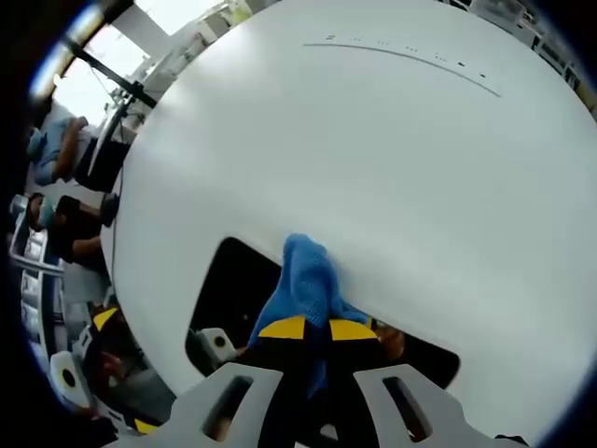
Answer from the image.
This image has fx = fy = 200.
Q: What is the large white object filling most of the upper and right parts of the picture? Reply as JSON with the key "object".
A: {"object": "white surface"}
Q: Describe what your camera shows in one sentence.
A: A gripper with yellow-marked fingers is at a blue cloth by a dark opening along a large white surface, with people seated in the background at the left.
Q: What depth would a depth sensor at the camera report for the point at (354, 190)?
A: The point at (354, 190) has a depth from the camera of 5.8 inches.
Q: Tell me whether the cleaning cloth at (302, 280) is closer to the camera than the point at (225, 87). Return a boolean.
A: True
Q: Is the distance from the camera to the point at (435, 119) smaller than the distance from the camera to the point at (314, 250)? Return a boolean.
A: False
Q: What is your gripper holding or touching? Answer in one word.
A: Cloth
Q: From the point at (310, 391), how far is the cleaning cloth at (302, 280)?
A: The 3D distance between the point at (310, 391) and the cleaning cloth at (302, 280) comes to 2.8 inches.
